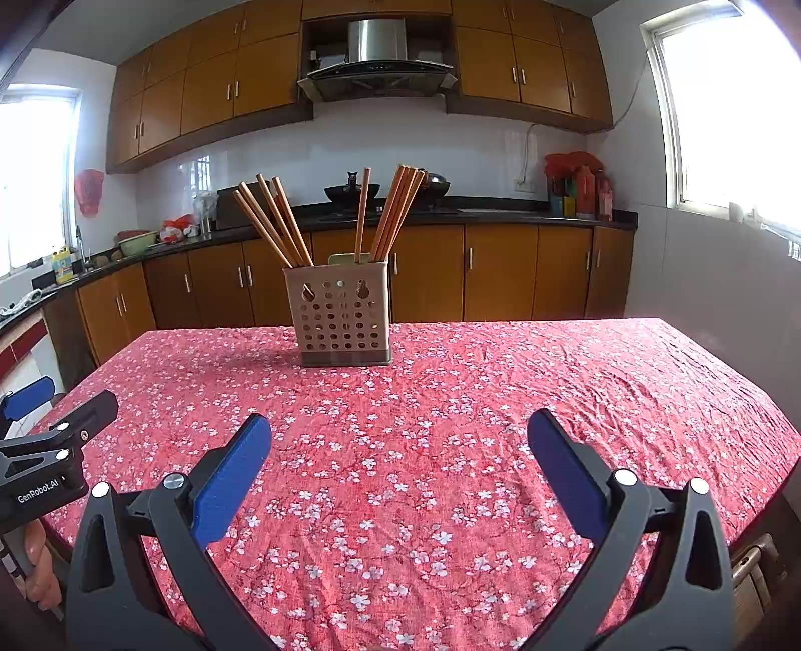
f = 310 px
### What's the actual width across the perforated holder @ 340,306 in centimetres? Tell me briefly.
About 12.7 cm.

### Which of the chopstick @ 257,225 and the perforated holder @ 340,306 is at the front, depth-wise? Answer in a sentence.
The chopstick is closer to the camera.

### Estimate the real-world distance between the perforated holder @ 340,306 and the chopstick @ 257,225. I need it in centimetres. Tell me briefly.
14.6 cm

